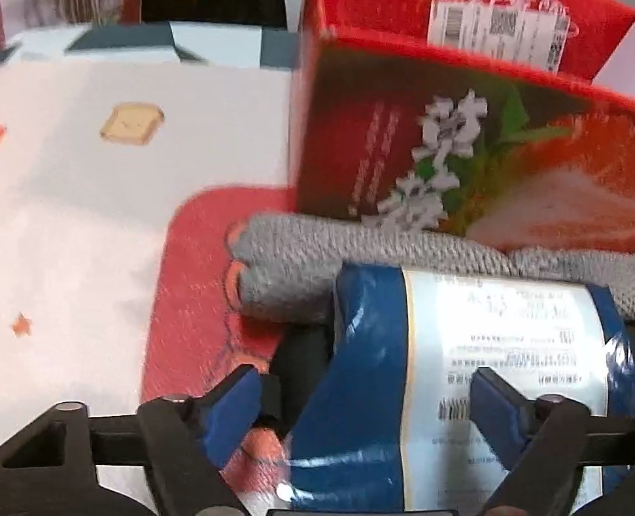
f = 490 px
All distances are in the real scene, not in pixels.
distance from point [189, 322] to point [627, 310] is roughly 233 millimetres
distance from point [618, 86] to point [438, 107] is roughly 299 millimetres
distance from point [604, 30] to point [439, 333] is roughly 374 millimetres
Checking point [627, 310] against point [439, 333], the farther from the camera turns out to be point [627, 310].
